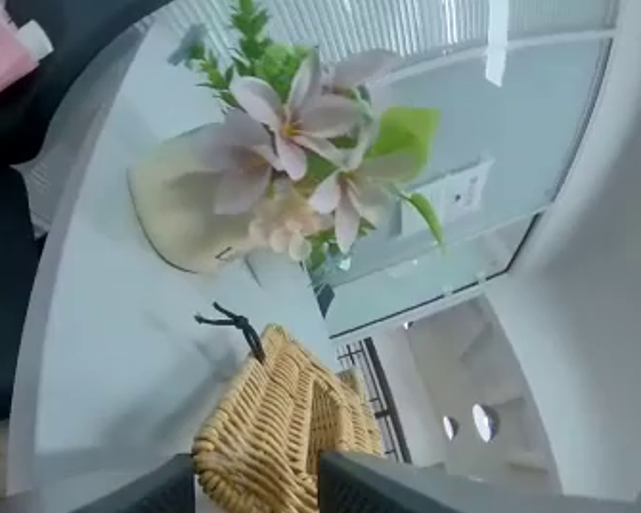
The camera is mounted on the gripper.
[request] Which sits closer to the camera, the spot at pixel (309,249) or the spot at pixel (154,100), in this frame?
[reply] spot at pixel (309,249)
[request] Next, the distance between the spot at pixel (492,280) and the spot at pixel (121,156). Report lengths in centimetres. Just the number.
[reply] 297.1
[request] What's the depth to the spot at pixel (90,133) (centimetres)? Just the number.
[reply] 17.4
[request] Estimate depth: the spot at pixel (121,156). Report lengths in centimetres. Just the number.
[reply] 18.4
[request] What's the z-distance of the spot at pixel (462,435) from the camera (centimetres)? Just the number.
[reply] 363.6
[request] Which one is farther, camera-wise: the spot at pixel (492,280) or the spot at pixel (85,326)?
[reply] spot at pixel (492,280)
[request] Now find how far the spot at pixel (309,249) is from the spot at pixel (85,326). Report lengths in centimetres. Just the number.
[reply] 14.8
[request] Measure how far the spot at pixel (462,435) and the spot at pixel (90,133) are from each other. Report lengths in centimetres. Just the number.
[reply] 492.2
